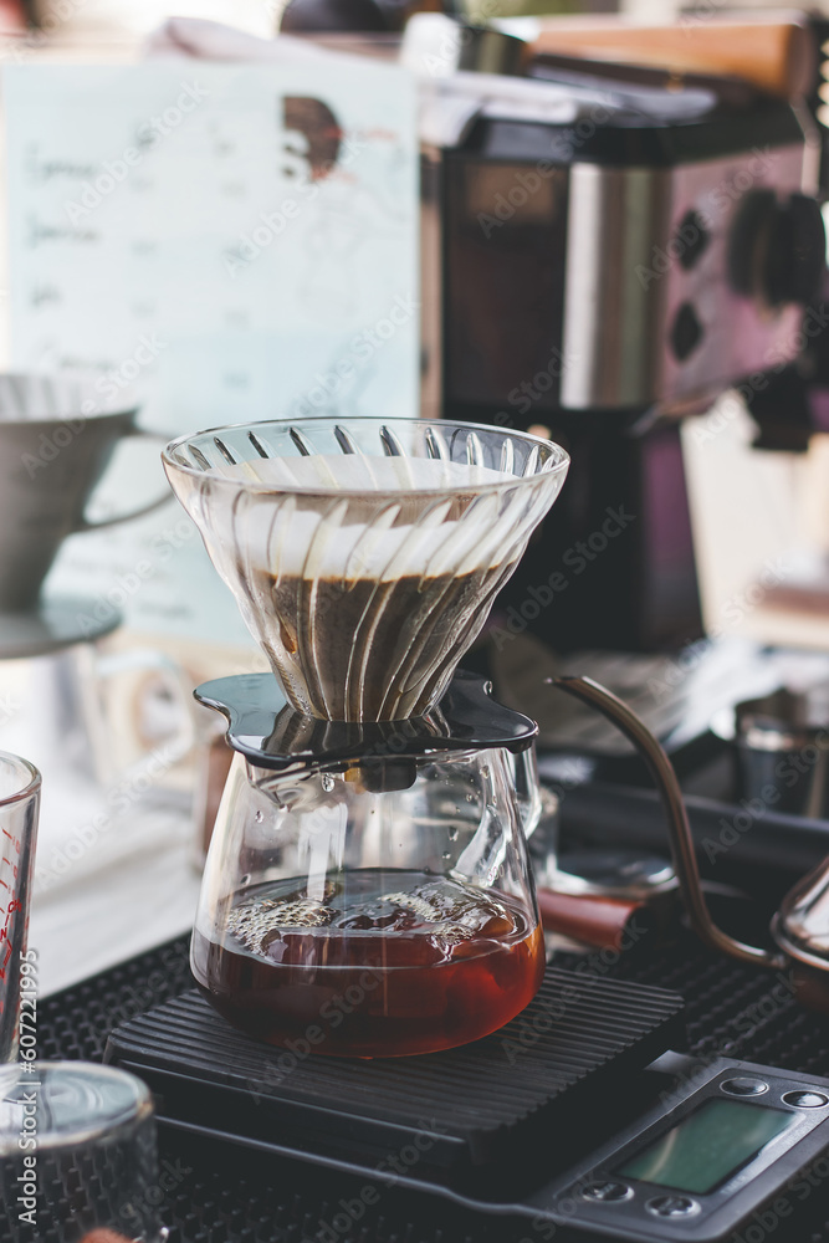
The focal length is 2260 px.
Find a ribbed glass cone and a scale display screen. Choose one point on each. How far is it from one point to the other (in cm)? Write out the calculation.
Ribbed glass cone: at (366, 546), depth ≈ 59.6 cm
Scale display screen: at (707, 1146), depth ≈ 60.5 cm
Difference across the image ≈ 18.5 cm
Depth difference = 60.5 − 59.6 = 0.9 cm
Distance = √(difference across the image² + depth difference²) = √(18.5² + 0.9²) = 18.5 cm
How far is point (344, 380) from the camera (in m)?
0.906
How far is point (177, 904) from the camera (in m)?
0.861
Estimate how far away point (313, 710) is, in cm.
62.2
